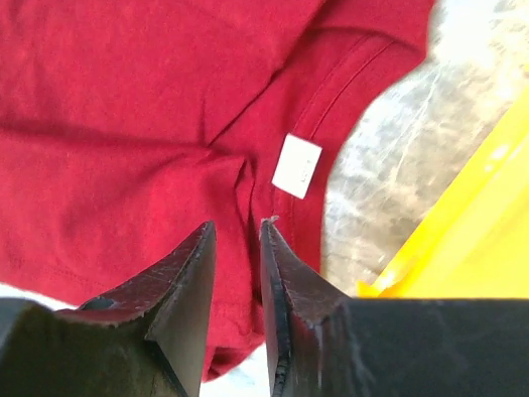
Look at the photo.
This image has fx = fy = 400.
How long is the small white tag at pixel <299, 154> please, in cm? About 2.7 cm
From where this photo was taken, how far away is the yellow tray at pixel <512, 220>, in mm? About 191 mm
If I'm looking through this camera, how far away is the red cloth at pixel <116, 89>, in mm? About 208 mm
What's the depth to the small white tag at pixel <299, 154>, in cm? About 19.4 cm
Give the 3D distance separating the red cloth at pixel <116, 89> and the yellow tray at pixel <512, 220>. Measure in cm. About 21.0 cm
